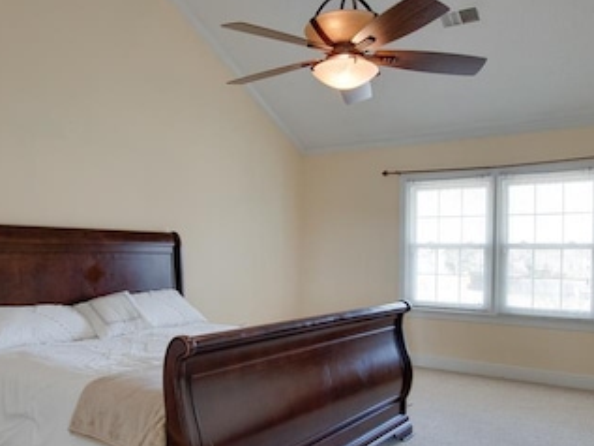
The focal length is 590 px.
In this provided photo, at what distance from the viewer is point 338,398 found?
3.07m

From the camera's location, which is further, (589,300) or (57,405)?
(589,300)

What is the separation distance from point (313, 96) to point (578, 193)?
103 inches

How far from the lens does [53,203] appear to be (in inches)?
168

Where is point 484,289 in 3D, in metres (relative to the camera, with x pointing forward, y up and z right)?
(5.75, -0.66, 1.81)

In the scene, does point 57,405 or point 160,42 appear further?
point 160,42

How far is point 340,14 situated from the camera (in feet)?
8.62

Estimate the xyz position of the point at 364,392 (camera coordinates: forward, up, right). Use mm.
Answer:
(3336, -978, 385)

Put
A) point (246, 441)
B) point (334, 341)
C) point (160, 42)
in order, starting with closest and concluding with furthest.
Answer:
1. point (246, 441)
2. point (334, 341)
3. point (160, 42)

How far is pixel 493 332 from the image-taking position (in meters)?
5.64

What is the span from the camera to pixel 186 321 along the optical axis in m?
4.49

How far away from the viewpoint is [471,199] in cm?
590

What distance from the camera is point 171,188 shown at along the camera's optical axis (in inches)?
205

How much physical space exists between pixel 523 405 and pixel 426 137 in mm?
2771

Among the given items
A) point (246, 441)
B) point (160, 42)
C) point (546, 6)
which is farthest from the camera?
point (160, 42)

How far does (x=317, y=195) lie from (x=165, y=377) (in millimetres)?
4837

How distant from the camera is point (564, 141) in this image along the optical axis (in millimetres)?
5414

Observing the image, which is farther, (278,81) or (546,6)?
(278,81)

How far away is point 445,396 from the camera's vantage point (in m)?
4.88

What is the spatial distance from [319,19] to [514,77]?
9.70ft

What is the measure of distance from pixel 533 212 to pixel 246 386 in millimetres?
3972

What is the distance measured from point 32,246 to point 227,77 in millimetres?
2712

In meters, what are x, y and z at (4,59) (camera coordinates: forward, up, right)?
(4.03, 1.10, -1.99)
